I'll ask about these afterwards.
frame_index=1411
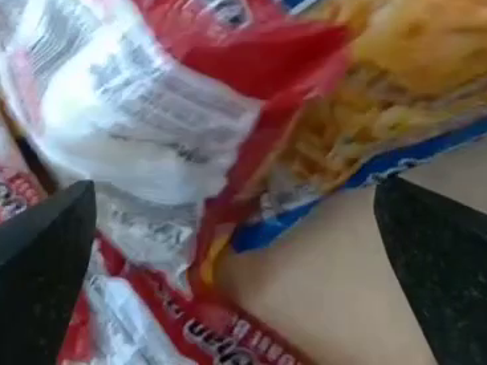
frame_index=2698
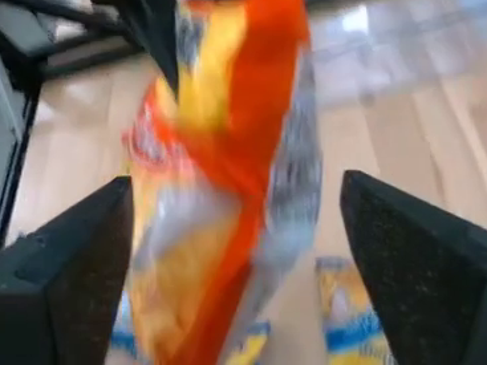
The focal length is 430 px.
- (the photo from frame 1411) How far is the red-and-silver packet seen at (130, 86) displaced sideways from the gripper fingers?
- I need to move sideways to line up with the red-and-silver packet seen at (130, 86), and the move is 24 millimeters left.
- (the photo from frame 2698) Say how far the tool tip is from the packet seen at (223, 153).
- The gap from the gripper tips to the packet seen at (223, 153) is around 15 millimeters.
